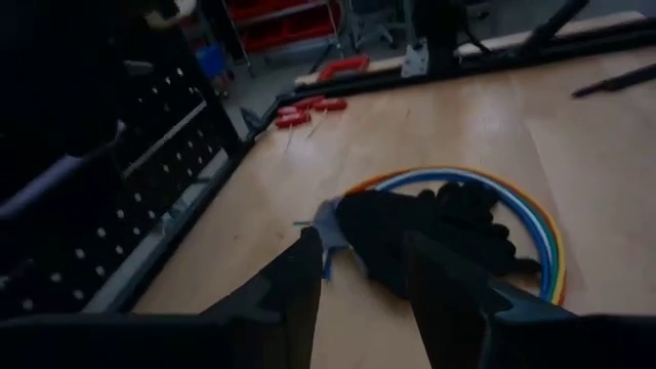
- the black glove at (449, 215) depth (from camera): 32 cm
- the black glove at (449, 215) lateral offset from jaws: Right by 10 cm
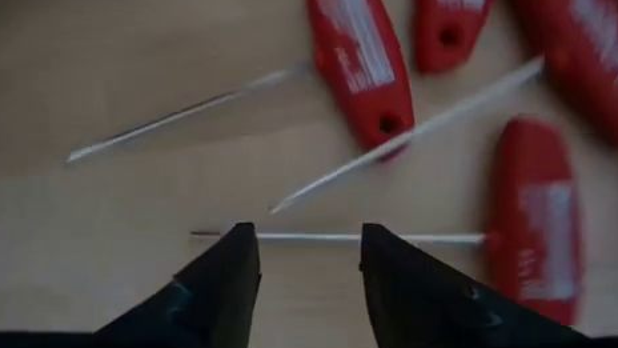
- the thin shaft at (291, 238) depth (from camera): 16 cm
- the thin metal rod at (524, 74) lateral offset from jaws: Right by 8 cm
